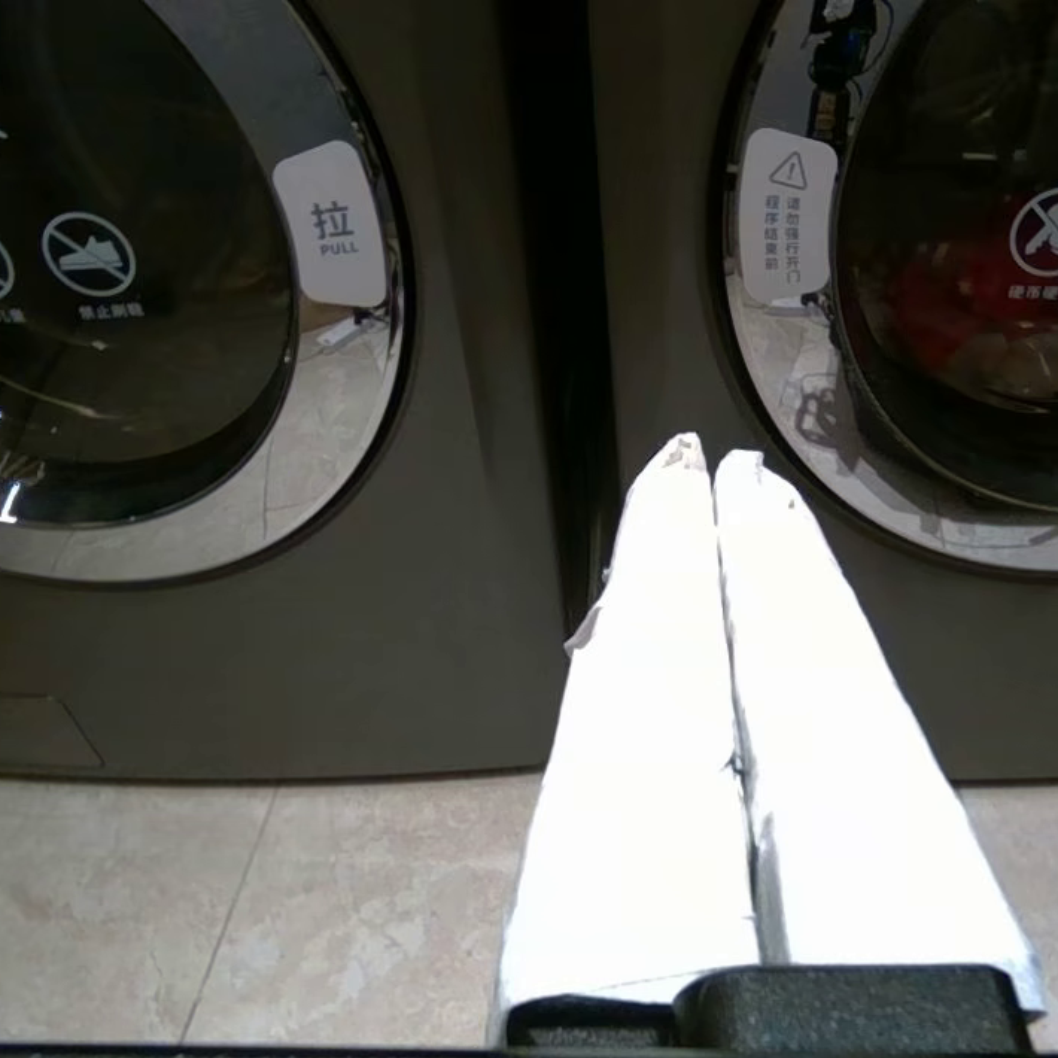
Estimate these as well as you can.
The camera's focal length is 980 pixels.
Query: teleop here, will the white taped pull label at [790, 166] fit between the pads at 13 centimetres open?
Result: yes
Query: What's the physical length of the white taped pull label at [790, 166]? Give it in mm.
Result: I'd say 97 millimetres.
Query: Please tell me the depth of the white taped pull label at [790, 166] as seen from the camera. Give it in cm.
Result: I'd say 55.9 centimetres.
